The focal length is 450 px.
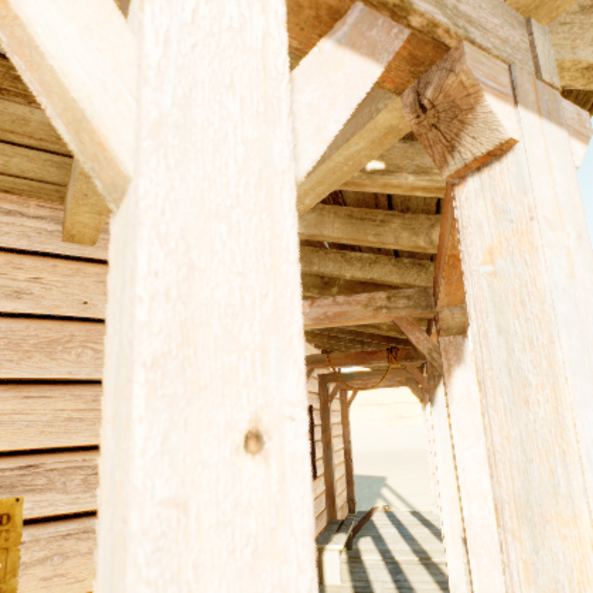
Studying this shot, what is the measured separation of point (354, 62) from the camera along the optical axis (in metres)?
0.71

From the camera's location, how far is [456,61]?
0.85m

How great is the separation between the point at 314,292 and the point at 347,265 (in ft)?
2.61

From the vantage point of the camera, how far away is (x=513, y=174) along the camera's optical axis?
0.86m

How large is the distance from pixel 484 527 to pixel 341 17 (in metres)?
2.69

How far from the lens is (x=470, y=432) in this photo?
8.76ft

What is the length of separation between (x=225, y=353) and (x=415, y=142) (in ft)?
5.20

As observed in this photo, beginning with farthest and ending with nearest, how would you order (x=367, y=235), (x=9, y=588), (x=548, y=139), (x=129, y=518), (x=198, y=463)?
(x=367, y=235), (x=9, y=588), (x=548, y=139), (x=198, y=463), (x=129, y=518)

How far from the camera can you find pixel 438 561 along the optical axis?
616cm

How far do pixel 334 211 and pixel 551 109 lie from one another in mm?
1593

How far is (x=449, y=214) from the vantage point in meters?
1.69

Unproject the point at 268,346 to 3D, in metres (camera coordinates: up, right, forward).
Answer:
(-0.05, -0.03, 0.46)

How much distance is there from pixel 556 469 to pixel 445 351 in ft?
7.09

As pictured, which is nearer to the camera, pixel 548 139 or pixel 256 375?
pixel 256 375

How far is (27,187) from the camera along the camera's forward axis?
6.18 feet

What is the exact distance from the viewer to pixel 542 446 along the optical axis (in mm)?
750

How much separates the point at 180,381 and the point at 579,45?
1183 millimetres

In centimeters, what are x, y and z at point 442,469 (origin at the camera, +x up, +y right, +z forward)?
(-195, 164, 500)

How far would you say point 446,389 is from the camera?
277 centimetres

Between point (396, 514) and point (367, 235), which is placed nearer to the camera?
point (367, 235)

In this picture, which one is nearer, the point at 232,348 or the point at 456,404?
the point at 232,348

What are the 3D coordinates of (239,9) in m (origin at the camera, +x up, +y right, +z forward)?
(0.35, -0.07, 0.56)

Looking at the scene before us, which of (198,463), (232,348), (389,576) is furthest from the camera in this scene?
(389,576)
